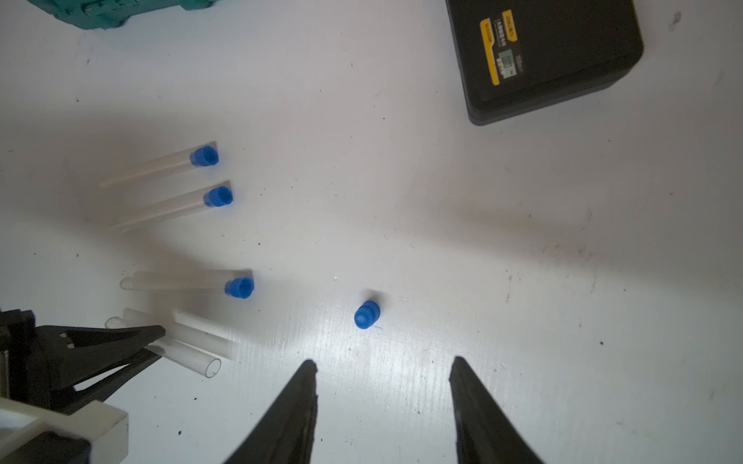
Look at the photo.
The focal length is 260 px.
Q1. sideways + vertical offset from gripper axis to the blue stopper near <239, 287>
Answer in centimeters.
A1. Left 12.1 cm and down 5.6 cm.

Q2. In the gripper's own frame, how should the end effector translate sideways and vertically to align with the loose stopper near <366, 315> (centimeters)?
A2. Left 0.9 cm and down 4.8 cm.

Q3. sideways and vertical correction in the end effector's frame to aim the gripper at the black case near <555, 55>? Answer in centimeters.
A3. Right 10.0 cm and up 10.3 cm.

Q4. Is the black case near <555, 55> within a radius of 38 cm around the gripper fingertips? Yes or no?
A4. Yes.

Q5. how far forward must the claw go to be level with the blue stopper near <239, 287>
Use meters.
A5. 0.115 m.

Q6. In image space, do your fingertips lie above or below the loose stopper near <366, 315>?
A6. Below.

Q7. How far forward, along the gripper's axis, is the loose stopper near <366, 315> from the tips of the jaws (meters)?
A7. 0.078 m.

